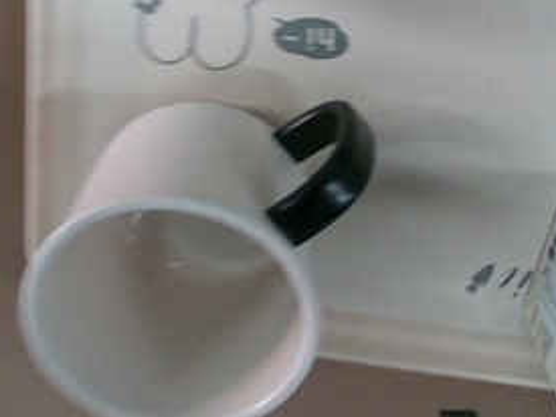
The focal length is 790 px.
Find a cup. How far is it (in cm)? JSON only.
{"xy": [166, 306], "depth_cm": 30.8}
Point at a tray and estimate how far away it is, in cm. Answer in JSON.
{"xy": [534, 19], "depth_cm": 28.6}
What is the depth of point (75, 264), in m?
0.268
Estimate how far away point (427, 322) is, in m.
0.346
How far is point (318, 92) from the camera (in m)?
0.304
